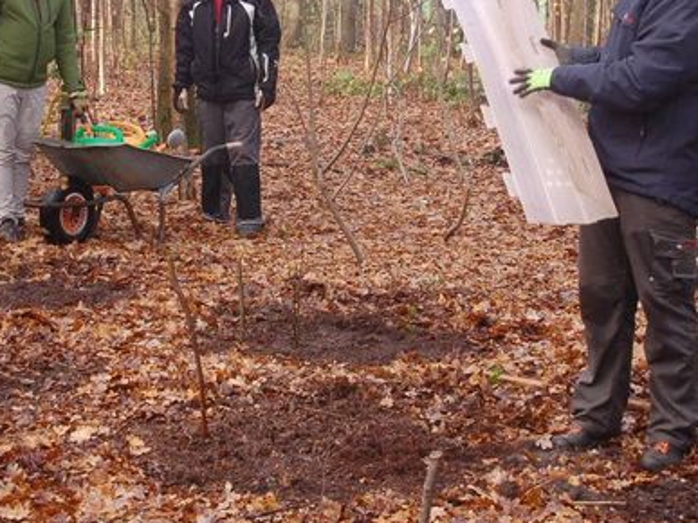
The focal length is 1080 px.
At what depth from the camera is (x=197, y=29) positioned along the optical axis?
7.87 m

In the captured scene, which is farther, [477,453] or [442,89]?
[442,89]

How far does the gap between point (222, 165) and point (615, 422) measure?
4689 mm

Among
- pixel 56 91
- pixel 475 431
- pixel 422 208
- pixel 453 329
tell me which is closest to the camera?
pixel 475 431

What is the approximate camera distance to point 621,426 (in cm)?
430

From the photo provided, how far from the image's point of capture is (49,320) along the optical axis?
5.88 m

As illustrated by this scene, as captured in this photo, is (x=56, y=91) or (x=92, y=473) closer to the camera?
(x=92, y=473)

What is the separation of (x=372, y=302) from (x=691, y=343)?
2.80m

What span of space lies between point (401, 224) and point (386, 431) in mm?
4661

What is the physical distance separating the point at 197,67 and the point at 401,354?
3.38 m

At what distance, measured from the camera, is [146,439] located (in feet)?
14.5

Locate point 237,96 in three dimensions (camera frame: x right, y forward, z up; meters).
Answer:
(-0.82, 7.89, 1.22)

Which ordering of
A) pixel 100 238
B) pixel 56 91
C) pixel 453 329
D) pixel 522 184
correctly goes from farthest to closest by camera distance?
pixel 56 91 → pixel 100 238 → pixel 453 329 → pixel 522 184

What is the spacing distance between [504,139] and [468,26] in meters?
0.47

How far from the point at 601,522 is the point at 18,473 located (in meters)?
2.10

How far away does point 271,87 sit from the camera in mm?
7935

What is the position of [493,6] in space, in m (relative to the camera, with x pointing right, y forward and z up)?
(0.55, 4.04, 0.97)

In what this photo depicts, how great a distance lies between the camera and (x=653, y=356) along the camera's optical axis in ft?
13.0

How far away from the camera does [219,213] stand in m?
8.37

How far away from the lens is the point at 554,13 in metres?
14.3

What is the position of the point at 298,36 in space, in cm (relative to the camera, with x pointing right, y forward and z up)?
(-123, 2591, 545)

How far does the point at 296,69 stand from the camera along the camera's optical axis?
21.2m

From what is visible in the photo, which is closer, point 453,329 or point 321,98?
point 453,329
